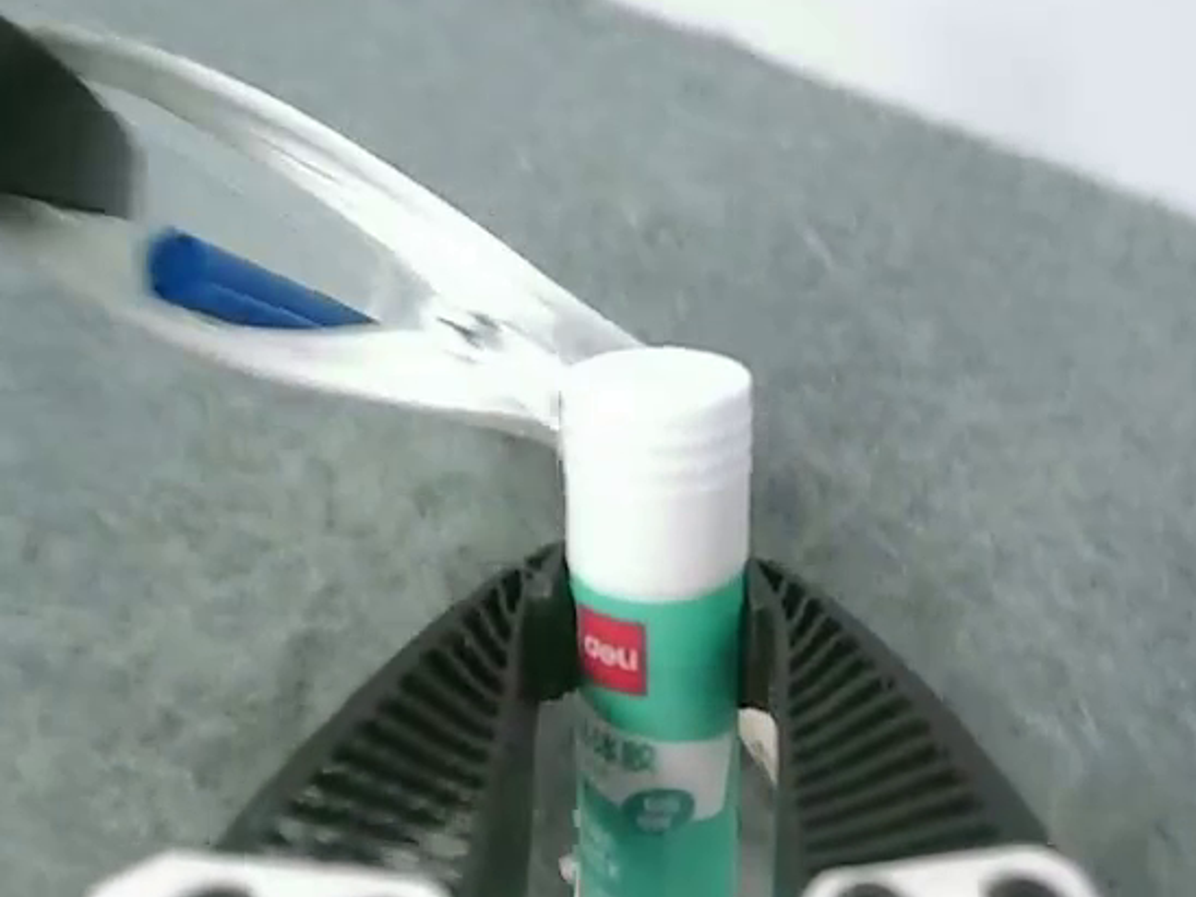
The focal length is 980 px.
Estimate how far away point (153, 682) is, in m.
0.304
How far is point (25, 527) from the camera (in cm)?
34.1
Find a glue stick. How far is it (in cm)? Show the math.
Pixel: (658, 417)
Edges: (579, 630), (738, 630)
Apparent span = 738 - 579 = 159 px
Physical span ≈ 1.9 cm
Distance = focal length * physical span / apparent span = 980 * 1.9 / 159 = 11.7 cm
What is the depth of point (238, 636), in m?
0.315
